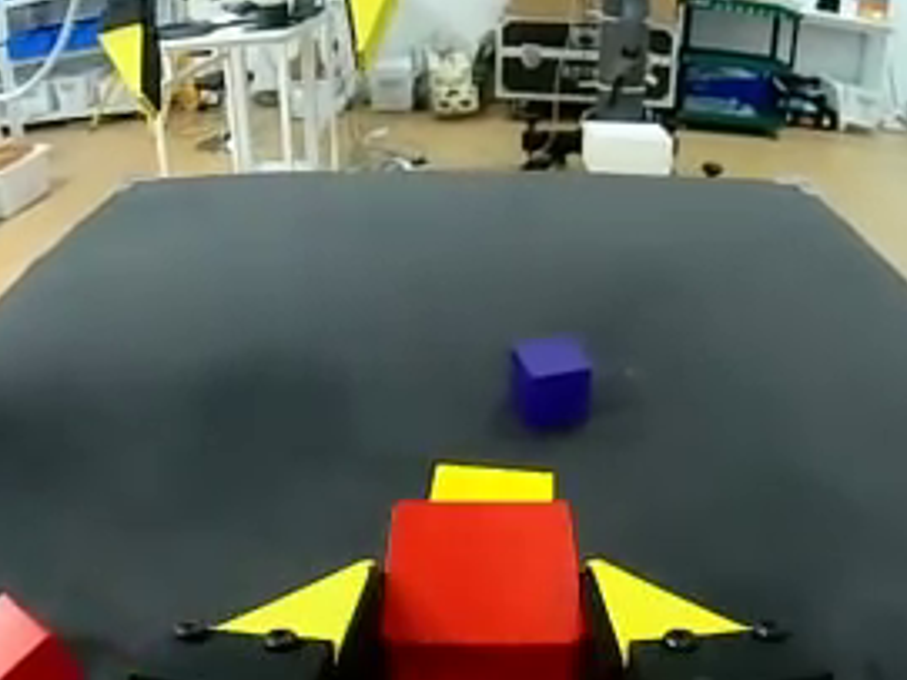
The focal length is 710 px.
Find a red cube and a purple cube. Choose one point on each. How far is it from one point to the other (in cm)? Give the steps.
Red cube: pixel (480, 581), depth: about 10.4 cm
Purple cube: pixel (547, 373), depth: about 32.1 cm
Gap across the image: about 2.7 cm
Depth gap = 32.1 - 10.4 = 21.7 cm
Total distance = sqrt(gap across the image^2 + depth gap^2) = sqrt(2.7^2 + 21.7^2) = 21.9 cm
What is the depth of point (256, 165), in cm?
282.7
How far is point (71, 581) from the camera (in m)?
0.230
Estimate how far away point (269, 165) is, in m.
2.817
